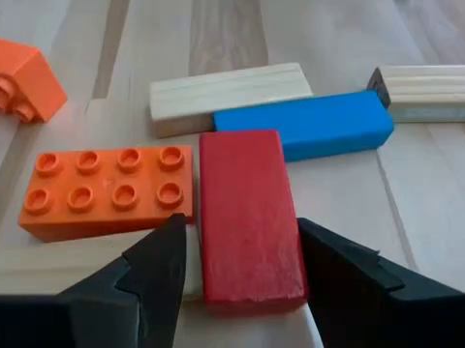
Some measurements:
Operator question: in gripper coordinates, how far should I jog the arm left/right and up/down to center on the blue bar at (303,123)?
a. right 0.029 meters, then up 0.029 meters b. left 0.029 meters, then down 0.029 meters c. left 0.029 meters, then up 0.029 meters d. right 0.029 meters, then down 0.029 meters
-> a
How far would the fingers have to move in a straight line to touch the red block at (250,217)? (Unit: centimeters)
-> 1.3 centimeters.
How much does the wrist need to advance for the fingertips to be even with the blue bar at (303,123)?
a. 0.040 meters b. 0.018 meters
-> a
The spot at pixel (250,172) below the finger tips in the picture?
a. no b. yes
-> a
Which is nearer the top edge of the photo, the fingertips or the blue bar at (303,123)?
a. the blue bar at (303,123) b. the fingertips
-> a
